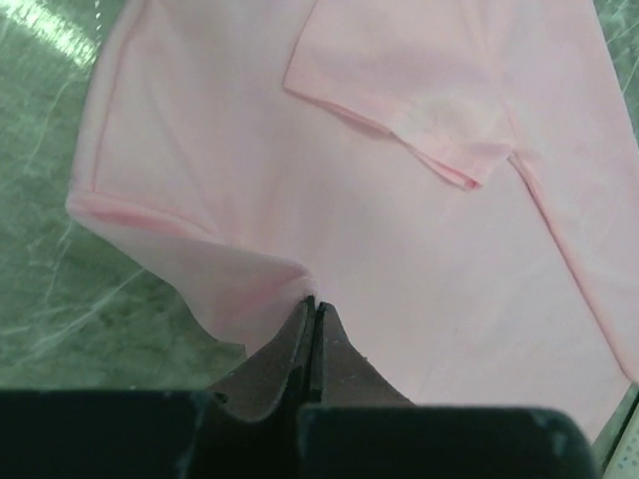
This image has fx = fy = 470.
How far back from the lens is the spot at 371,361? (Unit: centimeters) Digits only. 30.8
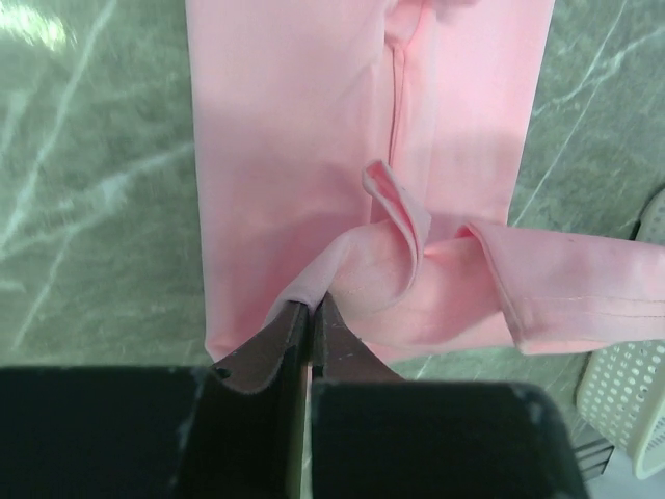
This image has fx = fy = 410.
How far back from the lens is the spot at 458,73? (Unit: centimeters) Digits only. 24.3
